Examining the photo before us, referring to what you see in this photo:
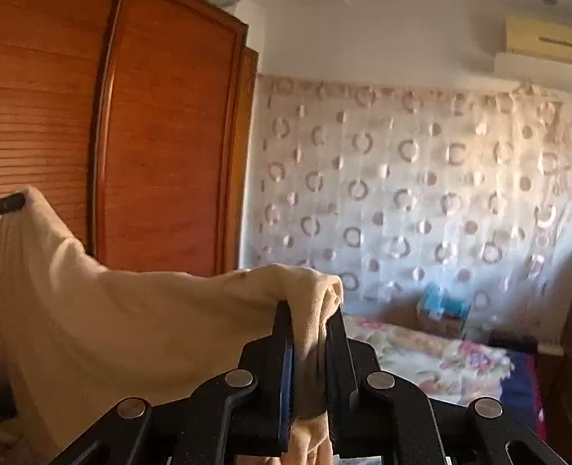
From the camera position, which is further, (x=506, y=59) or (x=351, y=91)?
(x=351, y=91)

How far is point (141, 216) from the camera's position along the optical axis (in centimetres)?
122.3

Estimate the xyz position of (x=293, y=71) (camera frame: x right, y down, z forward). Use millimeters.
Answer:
(44, -1177, 2386)

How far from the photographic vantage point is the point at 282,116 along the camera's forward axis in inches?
96.43

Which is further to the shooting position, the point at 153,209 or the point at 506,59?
the point at 506,59

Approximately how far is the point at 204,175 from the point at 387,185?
1.22m

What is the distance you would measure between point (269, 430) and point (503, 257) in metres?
2.24

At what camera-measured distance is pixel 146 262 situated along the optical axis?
4.216ft

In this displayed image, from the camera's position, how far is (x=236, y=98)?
1564 mm

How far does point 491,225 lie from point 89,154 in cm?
211.3

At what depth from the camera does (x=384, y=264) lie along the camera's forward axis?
7.374 ft

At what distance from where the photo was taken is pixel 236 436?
0.06 metres

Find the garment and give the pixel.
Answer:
(104, 325)

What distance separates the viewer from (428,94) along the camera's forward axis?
1961 millimetres

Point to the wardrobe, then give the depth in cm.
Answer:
(30, 140), 80.3 cm

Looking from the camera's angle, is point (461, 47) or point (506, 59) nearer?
point (506, 59)

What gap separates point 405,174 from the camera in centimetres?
210.9

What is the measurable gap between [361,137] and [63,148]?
1796 millimetres

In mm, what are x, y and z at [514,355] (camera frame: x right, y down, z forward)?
(1046, 585, 1298)
